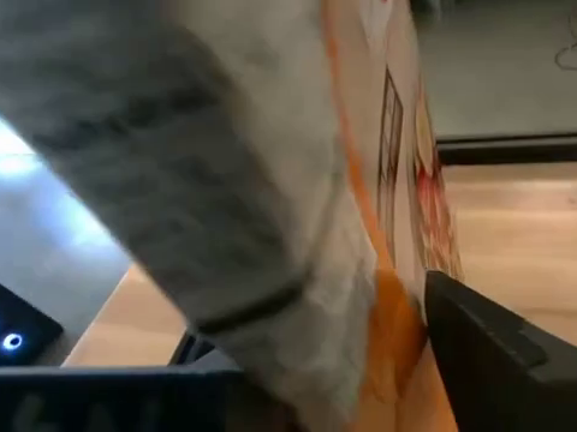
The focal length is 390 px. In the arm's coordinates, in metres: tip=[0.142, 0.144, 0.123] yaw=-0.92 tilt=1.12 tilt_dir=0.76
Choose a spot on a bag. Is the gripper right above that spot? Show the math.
Bag: at (376, 216)
Spot straight below the gripper: (379, 287)
Gap right in the picture ~ 0.005 m
Gap up in the picture ~ -0.009 m (measured parallel to the ground, though from here the point appears above the landing spot)
Picture right, in the arm's axes = (cos(yaw), sin(yaw)) = (cos(-0.92), sin(-0.92)) = (0.606, -0.796)
Picture up, in the arm's axes = (-sin(yaw), cos(yaw)) = (0.796, 0.606)
Move = gap right * picture right + gap up * picture up = 0.005 * (0.606, -0.796) + (-0.009) * (0.796, 0.606) = (-0.004, -0.009) m
New position = tip + move = (0.142, 0.144) + (-0.004, -0.009) = (0.138, 0.135) m
Distance to move = sqrt((-0.004)**2 + (-0.009)**2) = 0.010 m
Lined up (within 0.02 m)? 0.010 < 0.02, so yes
